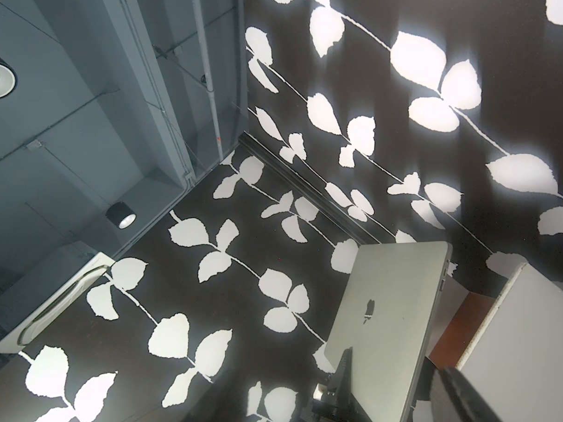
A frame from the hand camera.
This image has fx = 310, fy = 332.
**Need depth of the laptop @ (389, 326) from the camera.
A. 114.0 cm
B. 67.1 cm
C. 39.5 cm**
C. 39.5 cm

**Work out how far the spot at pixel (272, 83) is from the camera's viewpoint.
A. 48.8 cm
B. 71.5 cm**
B. 71.5 cm

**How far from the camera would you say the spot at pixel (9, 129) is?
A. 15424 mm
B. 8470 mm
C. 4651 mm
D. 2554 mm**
D. 2554 mm

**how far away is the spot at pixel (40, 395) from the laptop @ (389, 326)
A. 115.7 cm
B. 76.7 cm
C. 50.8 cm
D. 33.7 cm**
B. 76.7 cm

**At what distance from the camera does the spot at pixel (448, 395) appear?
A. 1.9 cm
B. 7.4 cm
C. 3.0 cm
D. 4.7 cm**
B. 7.4 cm

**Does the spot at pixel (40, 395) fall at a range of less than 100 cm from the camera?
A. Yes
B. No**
A. Yes

